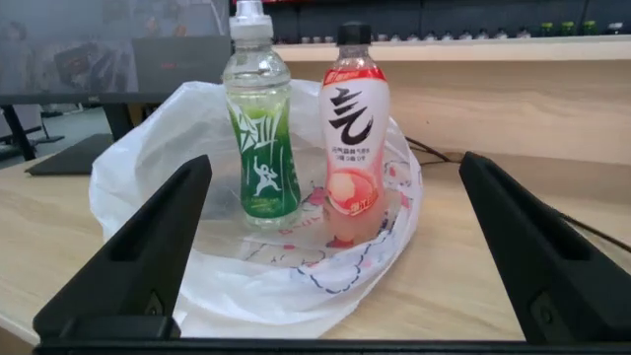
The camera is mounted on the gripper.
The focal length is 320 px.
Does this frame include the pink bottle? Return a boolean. True
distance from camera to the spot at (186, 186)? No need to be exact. I'd estimate 100 mm.
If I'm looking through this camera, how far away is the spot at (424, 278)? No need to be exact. Around 295 mm.
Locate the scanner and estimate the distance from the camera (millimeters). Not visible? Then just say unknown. unknown
